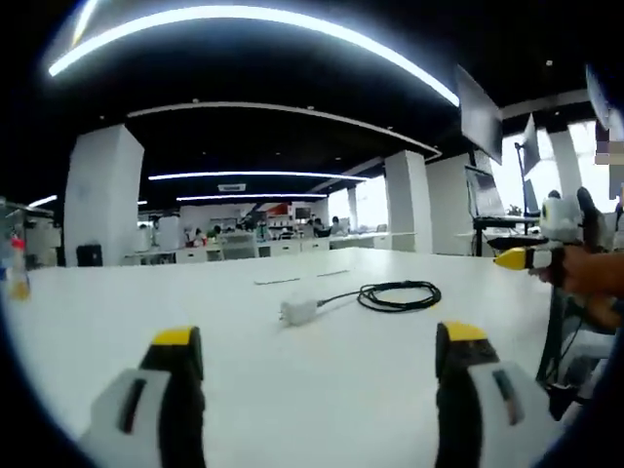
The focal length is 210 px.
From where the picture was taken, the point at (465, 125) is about 550mm away.
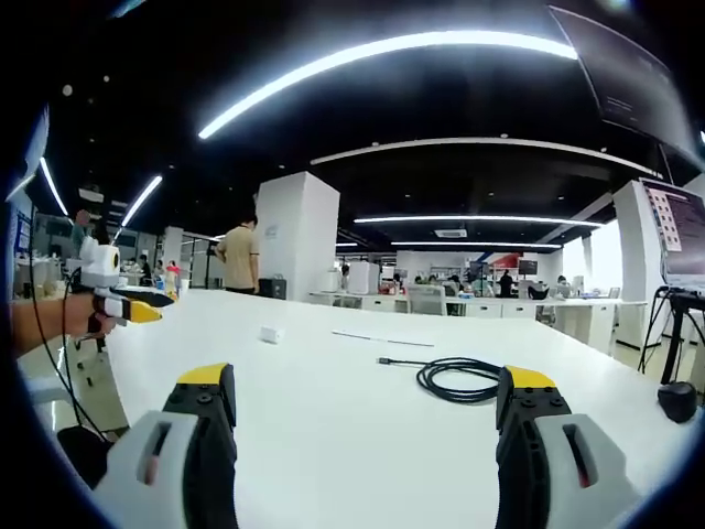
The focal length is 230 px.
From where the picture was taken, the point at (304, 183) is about 3313mm away.
